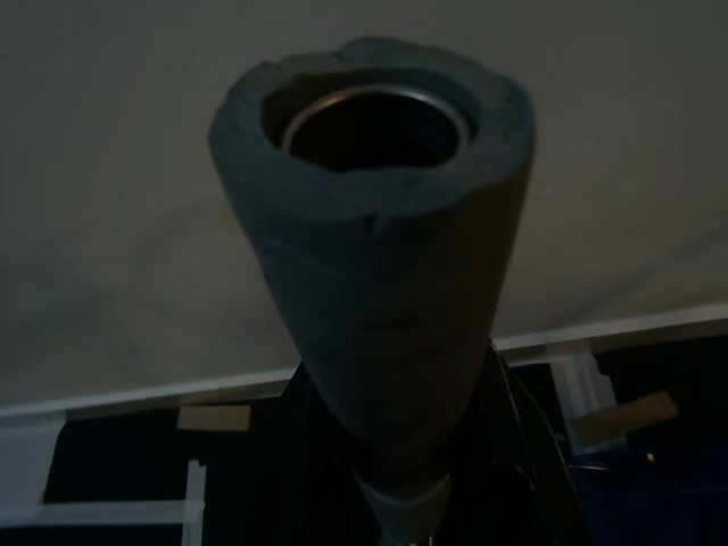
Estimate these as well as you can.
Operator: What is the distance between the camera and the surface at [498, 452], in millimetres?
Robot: 62 millimetres
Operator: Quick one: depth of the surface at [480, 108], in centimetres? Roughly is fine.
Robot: 6 centimetres
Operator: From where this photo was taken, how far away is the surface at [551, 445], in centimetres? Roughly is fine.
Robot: 7 centimetres
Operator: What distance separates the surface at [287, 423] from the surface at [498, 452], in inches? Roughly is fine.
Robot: 1 inch
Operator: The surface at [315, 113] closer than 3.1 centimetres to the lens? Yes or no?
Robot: no
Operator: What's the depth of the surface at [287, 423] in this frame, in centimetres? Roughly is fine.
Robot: 7 centimetres
